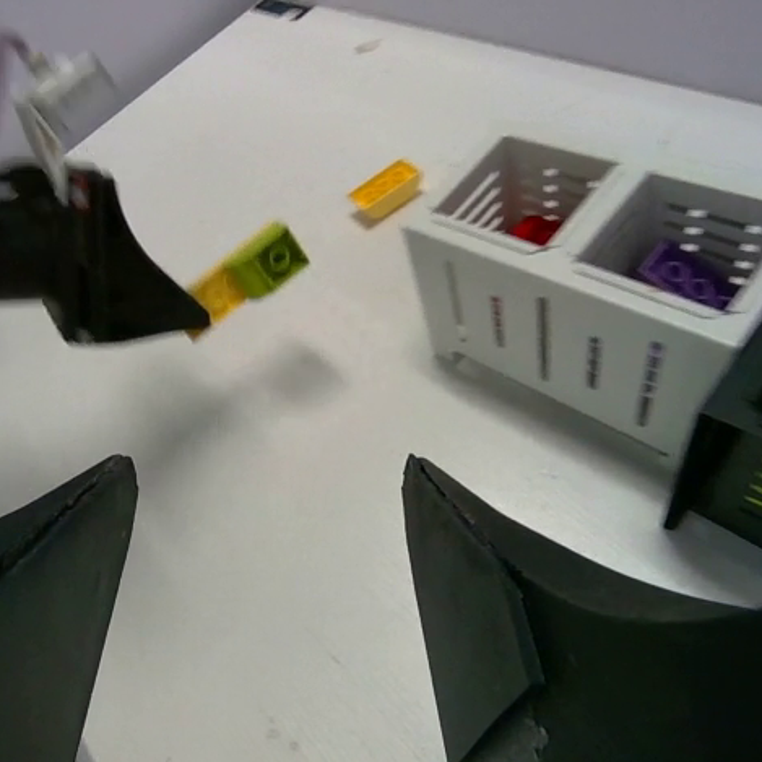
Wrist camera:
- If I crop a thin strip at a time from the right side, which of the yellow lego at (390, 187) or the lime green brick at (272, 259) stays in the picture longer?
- The lime green brick.
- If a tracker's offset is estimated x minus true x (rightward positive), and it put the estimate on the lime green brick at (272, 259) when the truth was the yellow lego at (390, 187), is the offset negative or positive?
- Negative.
